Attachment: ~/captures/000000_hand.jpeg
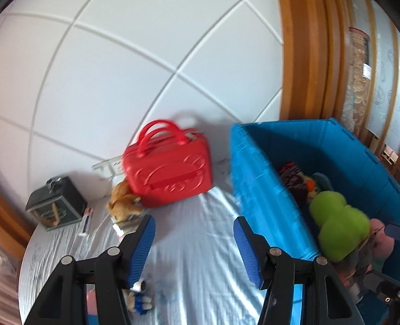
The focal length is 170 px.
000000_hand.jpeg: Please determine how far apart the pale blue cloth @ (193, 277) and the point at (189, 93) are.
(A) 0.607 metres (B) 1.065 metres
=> (A) 0.607 metres
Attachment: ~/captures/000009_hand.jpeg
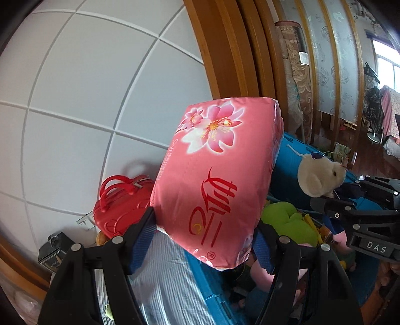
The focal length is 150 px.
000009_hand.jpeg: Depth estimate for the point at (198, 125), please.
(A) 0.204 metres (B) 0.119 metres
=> (B) 0.119 metres
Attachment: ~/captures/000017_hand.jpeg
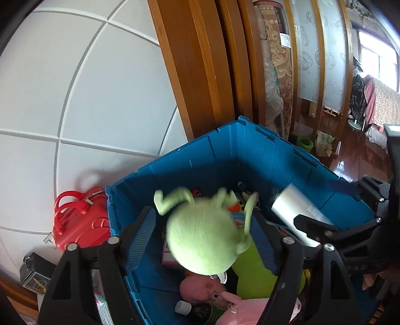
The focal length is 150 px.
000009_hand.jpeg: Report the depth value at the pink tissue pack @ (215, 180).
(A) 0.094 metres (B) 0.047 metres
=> (A) 0.094 metres
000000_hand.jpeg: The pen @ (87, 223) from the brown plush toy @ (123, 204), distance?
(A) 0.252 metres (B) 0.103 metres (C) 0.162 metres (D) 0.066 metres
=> (A) 0.252 metres
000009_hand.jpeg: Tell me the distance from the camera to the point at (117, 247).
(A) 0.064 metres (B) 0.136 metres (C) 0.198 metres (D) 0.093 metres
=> (A) 0.064 metres
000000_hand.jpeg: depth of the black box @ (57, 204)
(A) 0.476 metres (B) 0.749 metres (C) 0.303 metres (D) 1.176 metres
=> (A) 0.476 metres
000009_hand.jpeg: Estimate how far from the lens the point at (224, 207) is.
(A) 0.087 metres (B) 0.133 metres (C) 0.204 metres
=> (A) 0.087 metres
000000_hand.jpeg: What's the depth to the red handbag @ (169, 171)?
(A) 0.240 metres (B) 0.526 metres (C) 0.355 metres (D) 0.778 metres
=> (B) 0.526 metres
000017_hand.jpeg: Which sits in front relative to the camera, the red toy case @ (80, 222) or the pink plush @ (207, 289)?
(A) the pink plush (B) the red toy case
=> (A) the pink plush
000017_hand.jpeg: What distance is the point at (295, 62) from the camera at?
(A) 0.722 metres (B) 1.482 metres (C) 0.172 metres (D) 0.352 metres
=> (A) 0.722 metres
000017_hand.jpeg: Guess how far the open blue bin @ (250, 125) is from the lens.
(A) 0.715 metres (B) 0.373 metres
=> (B) 0.373 metres
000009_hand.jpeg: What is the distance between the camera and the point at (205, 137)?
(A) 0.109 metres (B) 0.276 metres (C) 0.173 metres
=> (A) 0.109 metres
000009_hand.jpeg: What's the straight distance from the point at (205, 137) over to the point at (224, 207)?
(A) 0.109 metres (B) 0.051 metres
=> (B) 0.051 metres
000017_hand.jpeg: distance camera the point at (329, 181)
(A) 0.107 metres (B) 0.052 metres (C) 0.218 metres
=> (C) 0.218 metres
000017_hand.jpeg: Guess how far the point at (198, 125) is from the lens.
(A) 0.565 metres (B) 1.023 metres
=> (A) 0.565 metres
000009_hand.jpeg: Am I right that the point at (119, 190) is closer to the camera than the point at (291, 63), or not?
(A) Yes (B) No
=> (A) Yes
